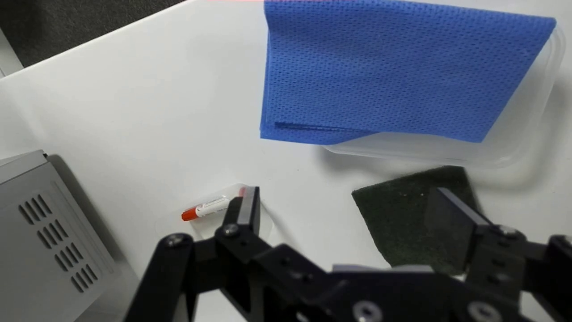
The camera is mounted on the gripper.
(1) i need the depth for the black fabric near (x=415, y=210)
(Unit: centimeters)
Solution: 36.0 cm.
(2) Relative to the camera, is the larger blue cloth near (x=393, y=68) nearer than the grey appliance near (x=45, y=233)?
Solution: yes
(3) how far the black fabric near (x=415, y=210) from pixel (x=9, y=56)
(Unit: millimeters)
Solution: My estimate is 2172 mm.
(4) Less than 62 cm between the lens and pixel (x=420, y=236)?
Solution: yes
